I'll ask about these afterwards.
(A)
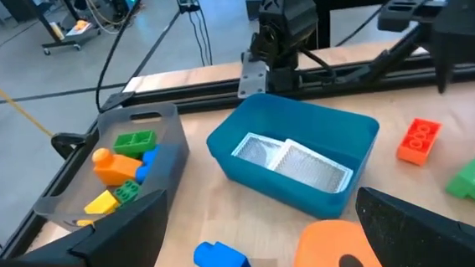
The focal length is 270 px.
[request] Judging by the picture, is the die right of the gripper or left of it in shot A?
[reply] right
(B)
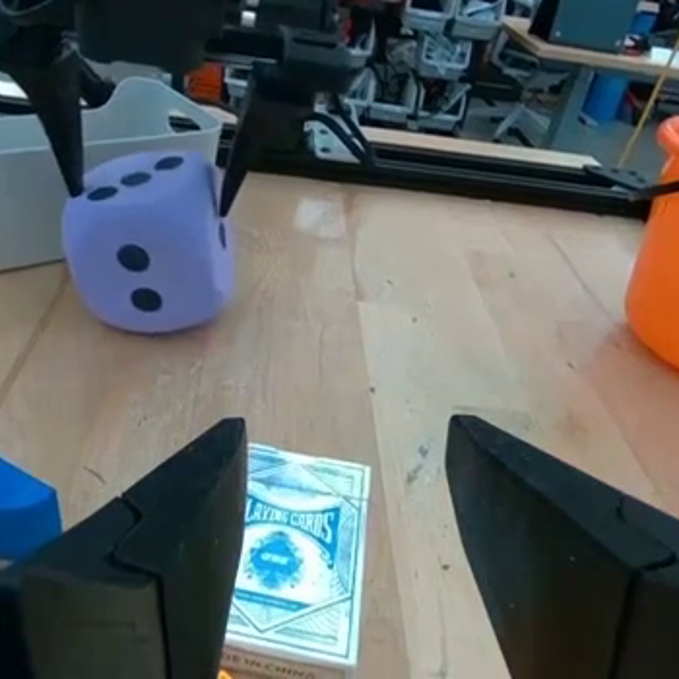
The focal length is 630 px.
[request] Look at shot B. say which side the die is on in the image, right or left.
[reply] left
